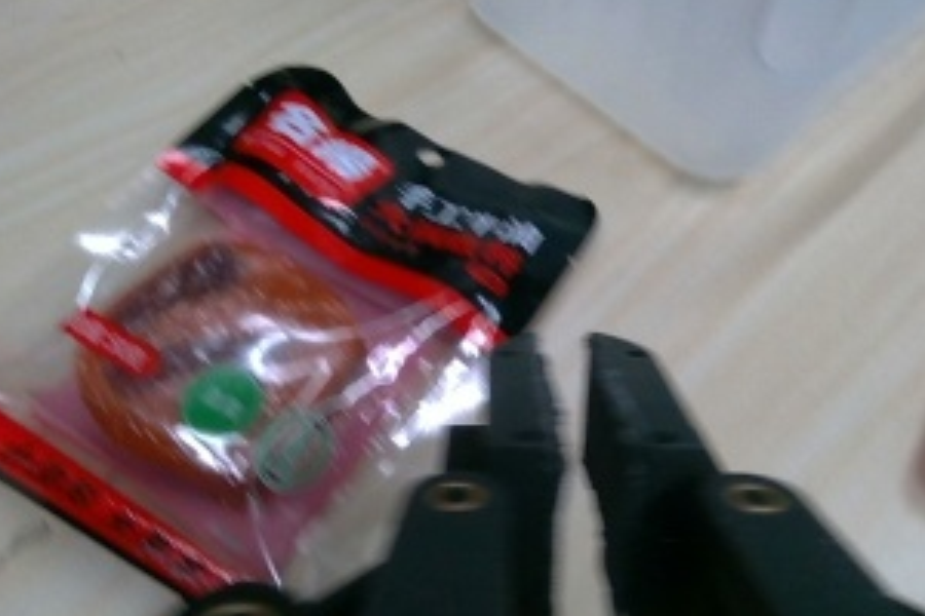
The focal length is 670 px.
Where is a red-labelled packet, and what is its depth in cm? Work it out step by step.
Location: (325, 260)
Edges: (48, 505), (468, 161)
Size in the image = √((468 − 48)² + (505 − 161)²) = 543 px
True size ≈ 13.8 cm
Depth = focal length × true size / size in the image = 670 × 13.8 / 543 = 17.0 cm
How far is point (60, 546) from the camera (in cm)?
15.2
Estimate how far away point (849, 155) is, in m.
0.236
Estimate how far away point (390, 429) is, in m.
0.168
